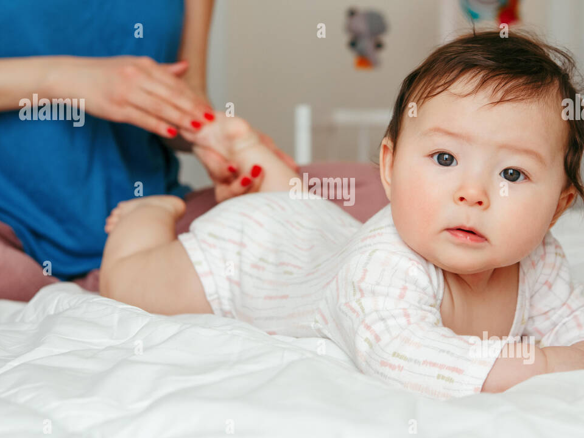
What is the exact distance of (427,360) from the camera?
59 cm

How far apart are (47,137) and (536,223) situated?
0.76 meters

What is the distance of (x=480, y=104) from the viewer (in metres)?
0.65

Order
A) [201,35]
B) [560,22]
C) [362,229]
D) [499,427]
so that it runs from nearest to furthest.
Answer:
[499,427] → [362,229] → [201,35] → [560,22]

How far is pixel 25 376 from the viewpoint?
0.58 metres

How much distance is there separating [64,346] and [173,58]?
0.81 meters

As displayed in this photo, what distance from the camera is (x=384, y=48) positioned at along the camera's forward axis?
103 inches

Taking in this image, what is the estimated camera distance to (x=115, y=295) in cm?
92

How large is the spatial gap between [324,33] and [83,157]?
5.58 feet

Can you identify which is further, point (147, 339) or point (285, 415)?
point (147, 339)

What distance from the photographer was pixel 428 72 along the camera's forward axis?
702 mm

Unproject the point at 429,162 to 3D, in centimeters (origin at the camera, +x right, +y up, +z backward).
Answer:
(12, 5, -66)

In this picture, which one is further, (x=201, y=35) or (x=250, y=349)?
(x=201, y=35)

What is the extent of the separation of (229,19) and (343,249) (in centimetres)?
218

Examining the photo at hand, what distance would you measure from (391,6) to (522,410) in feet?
7.68

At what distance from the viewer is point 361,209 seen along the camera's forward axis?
3.89ft

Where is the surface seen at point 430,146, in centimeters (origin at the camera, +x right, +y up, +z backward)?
(12, 7, -66)

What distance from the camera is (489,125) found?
0.64 metres

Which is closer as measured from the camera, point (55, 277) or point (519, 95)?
point (519, 95)

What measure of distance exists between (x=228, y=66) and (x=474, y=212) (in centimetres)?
227

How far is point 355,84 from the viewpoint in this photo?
2.70 m

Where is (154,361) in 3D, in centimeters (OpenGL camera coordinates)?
(-11, -11, -60)

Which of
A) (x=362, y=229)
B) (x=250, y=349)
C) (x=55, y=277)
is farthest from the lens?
(x=55, y=277)
